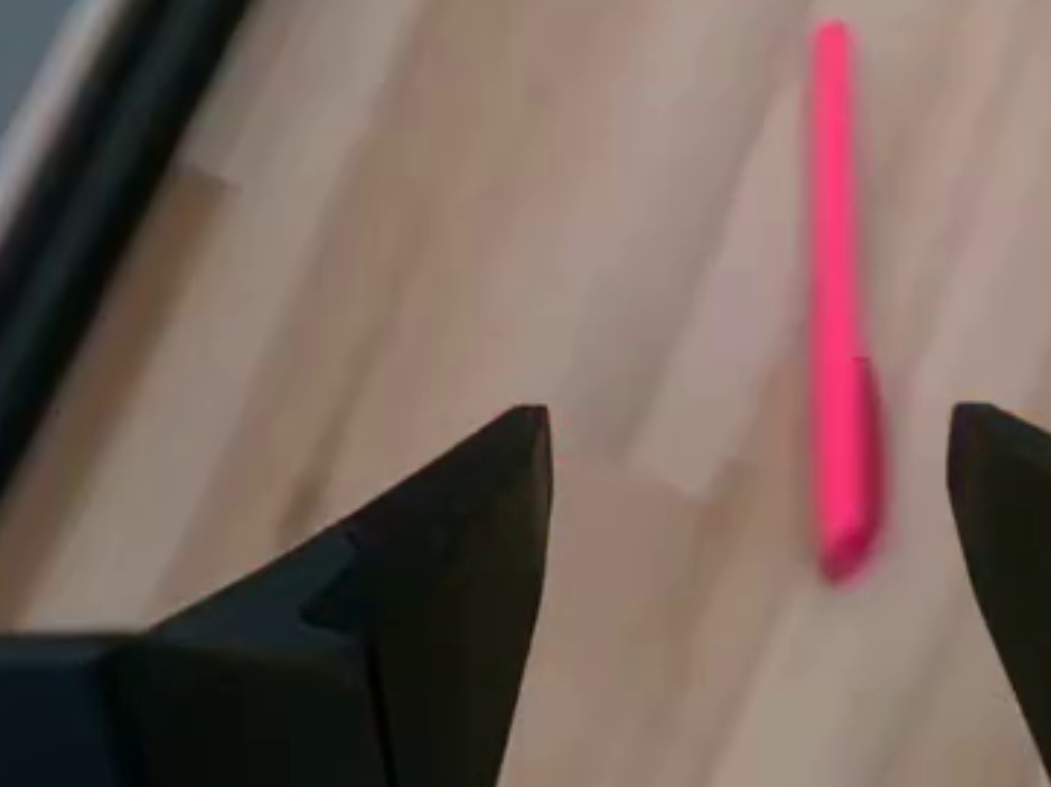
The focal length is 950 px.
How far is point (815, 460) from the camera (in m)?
0.230
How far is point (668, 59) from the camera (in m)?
0.241
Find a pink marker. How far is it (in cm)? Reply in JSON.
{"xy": [844, 384], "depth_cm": 22.4}
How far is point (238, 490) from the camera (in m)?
0.224
